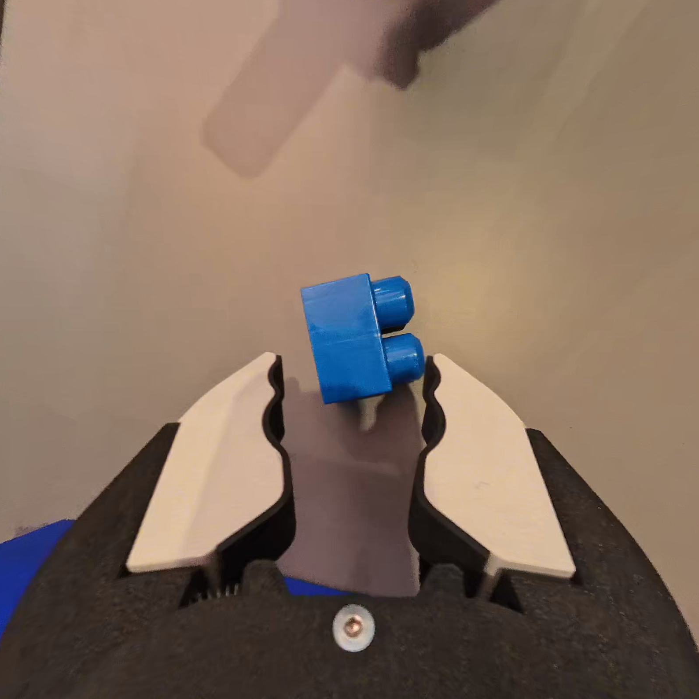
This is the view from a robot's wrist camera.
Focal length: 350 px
Prompt: whats closer to the camera the blue two-stud block at pixel (347, 344) or pixel (80, 61)
Response: The blue two-stud block at pixel (347, 344).

Prompt: From this vantage point, how far off is the beige table at pixel (575, 230)?
Response: Around 21 centimeters.

Prompt: the depth at pixel (155, 40)?
Response: Around 24 centimeters.

Prompt: Out of pixel (413, 424) and pixel (28, 442), which one is the farther away?
Response: Pixel (28, 442).

Prompt: Where along the depth axis is pixel (513, 88), counting from the camera?
Response: Around 21 centimeters.

Prompt: Find the distance between pixel (563, 374) and the camera.
Response: Around 20 centimeters.

Prompt: What distance separates pixel (380, 306) from the camera?
Response: Around 19 centimeters.

